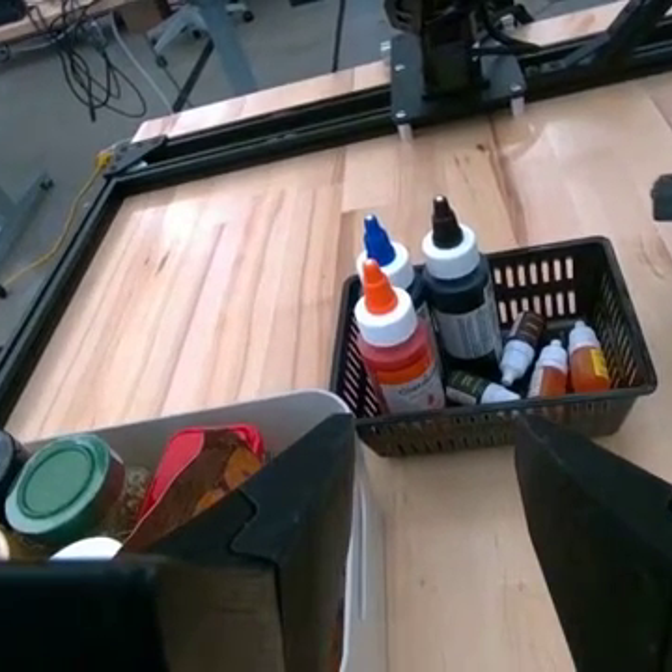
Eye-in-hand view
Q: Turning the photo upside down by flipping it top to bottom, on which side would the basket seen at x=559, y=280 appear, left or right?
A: Right.
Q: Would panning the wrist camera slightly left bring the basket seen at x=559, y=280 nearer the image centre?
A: No.
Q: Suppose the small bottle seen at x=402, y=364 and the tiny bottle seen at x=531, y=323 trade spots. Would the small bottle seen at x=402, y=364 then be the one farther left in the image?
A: No.
